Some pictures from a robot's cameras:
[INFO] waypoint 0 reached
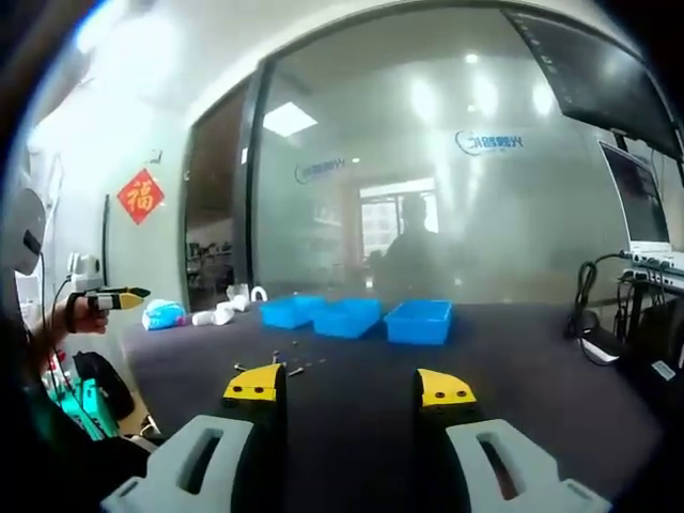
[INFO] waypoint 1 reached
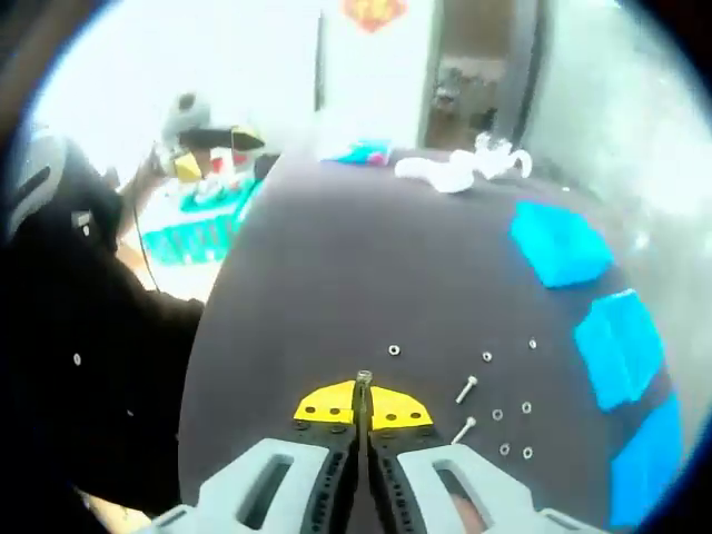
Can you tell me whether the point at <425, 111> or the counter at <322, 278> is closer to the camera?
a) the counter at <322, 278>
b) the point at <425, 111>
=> a
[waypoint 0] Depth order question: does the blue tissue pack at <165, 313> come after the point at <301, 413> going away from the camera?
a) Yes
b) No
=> a
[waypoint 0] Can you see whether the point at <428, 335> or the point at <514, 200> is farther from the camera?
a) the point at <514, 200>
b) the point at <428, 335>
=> a
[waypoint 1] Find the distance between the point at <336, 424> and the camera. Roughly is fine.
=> 3 inches
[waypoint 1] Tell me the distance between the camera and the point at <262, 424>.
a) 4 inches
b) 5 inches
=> b
